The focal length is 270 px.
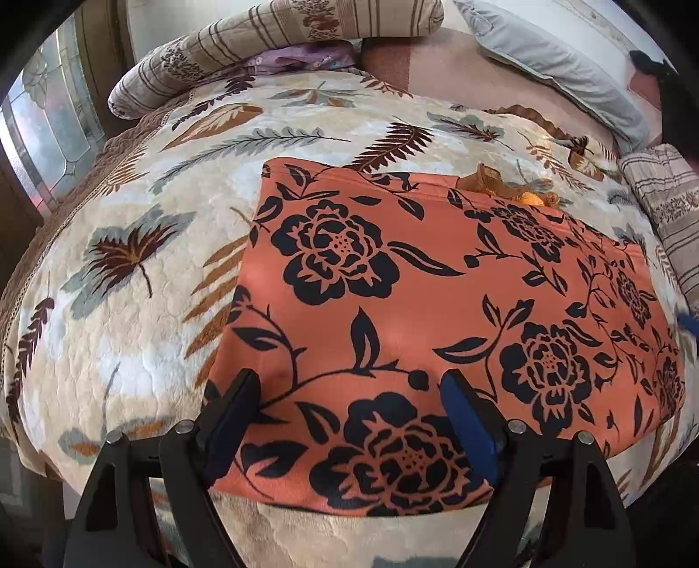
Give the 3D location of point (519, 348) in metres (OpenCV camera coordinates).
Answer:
(0.097, 0.027, 0.130)

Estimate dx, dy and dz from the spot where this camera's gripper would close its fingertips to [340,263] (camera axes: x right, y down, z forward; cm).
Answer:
(-0.4, -5.6, 2.4)

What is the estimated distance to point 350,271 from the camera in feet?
0.500

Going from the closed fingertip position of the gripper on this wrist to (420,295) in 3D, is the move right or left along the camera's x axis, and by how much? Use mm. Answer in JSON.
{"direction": "right", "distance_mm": 41}

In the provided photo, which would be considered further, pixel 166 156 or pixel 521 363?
pixel 166 156

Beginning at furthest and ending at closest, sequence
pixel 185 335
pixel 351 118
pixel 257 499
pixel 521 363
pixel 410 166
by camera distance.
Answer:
pixel 351 118 > pixel 410 166 > pixel 185 335 > pixel 521 363 > pixel 257 499

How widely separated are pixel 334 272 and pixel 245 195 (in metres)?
0.139

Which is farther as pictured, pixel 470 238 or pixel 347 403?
pixel 470 238

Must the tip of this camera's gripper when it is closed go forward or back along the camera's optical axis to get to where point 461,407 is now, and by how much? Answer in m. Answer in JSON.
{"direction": "back", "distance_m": 0.042}

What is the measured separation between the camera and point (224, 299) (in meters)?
0.164

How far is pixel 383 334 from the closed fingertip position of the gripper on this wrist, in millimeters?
25

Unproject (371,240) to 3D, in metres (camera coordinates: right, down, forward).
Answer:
(0.014, -0.037, 0.164)

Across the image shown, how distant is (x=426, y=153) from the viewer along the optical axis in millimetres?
288

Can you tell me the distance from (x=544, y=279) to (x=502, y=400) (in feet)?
0.336

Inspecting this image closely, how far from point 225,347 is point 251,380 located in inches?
1.29

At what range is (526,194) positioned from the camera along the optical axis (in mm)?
235

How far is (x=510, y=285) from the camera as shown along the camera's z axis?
0.154 metres

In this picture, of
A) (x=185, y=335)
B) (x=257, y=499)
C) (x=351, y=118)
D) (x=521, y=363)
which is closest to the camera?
(x=257, y=499)

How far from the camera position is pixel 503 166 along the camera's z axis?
293 mm

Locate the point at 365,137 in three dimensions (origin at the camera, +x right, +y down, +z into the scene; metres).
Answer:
(0.020, -0.206, 0.295)

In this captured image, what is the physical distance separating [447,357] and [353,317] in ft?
0.173

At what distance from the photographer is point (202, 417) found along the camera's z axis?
0.074 meters

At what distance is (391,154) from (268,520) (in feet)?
1.147

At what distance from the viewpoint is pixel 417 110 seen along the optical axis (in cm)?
37.0

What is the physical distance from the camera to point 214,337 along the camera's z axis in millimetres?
148

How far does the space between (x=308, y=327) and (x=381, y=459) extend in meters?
0.073

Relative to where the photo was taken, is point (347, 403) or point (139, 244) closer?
point (347, 403)
